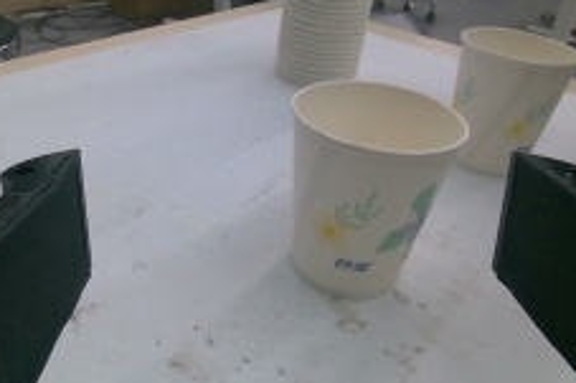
Input: If only the right half of the picture were kept, would the cup be cropped out?
Output: no
Input: Taking max over x of the image's centre point and the cup, which would be picked, the object or the centre?
Output: the object
